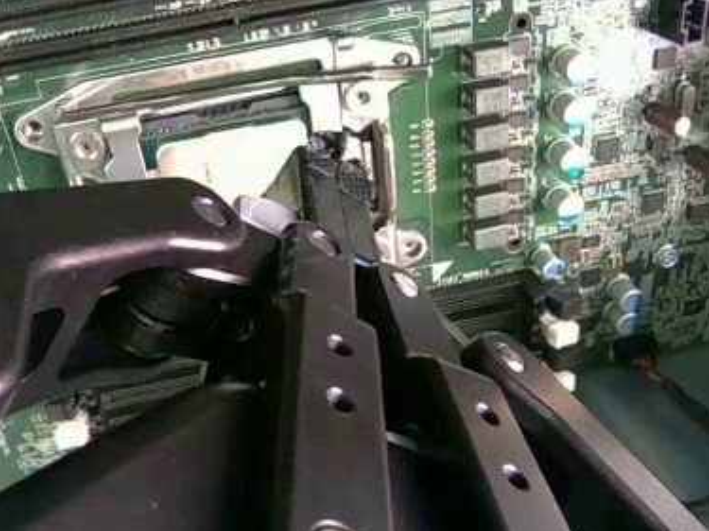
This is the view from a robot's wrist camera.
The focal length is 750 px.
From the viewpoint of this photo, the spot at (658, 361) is 26.9 centimeters away.
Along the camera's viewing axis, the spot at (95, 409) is 21.4 centimeters out.
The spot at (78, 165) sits 18.0 centimeters from the camera.
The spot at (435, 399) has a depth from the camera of 10.0 centimeters.
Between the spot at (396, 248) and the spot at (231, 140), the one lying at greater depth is the spot at (396, 248).
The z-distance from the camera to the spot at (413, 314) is 12.3 centimeters.
